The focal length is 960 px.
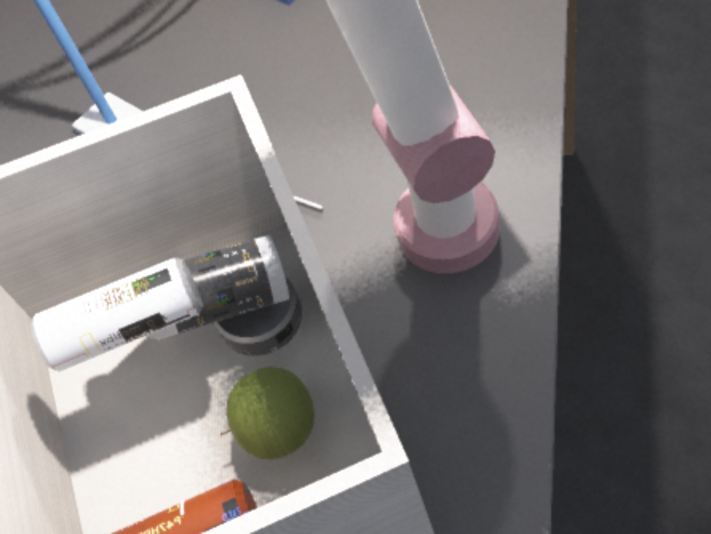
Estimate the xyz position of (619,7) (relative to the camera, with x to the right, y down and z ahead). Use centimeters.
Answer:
(60.4, -59.5, 214.0)

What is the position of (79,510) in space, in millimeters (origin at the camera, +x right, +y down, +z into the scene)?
(-250, 222, 916)

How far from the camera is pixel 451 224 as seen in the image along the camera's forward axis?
3.099ft

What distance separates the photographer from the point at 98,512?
0.911 meters

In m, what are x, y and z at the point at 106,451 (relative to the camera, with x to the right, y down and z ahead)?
(-0.233, 0.174, 0.943)

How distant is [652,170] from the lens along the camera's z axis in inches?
74.30

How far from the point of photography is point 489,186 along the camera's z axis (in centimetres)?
103.2

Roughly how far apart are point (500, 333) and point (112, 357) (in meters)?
0.390

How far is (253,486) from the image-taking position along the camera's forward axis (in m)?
0.896

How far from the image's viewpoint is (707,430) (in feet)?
5.214

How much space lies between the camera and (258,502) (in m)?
0.887

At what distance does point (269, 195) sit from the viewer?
3.266 feet

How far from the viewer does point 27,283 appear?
973 mm
